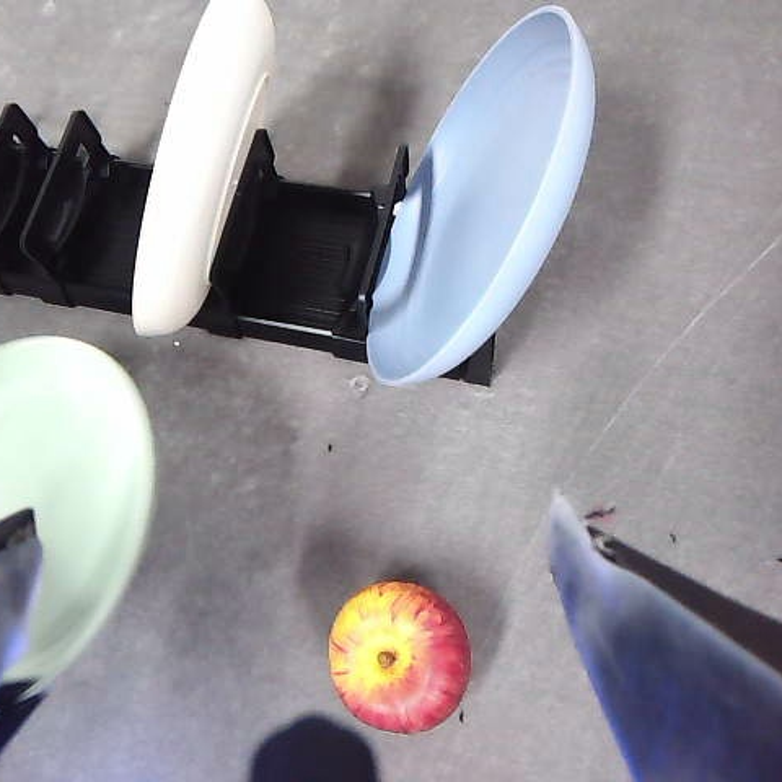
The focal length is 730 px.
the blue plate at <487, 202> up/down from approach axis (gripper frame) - Up by 2.2 cm
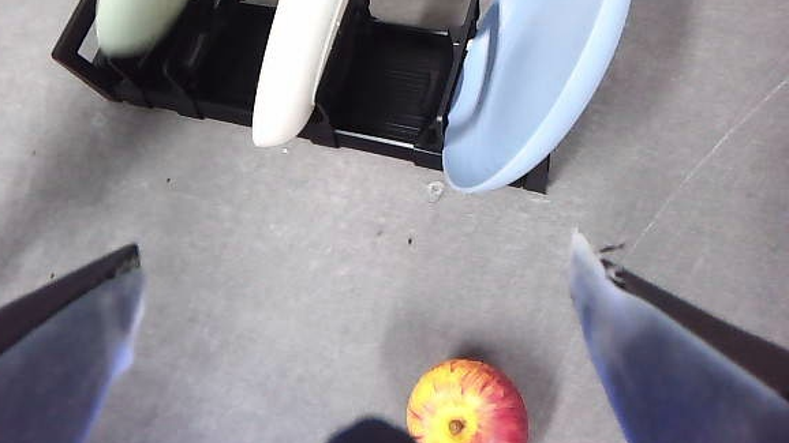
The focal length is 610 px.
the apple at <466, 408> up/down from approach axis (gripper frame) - Down by 19.4 cm
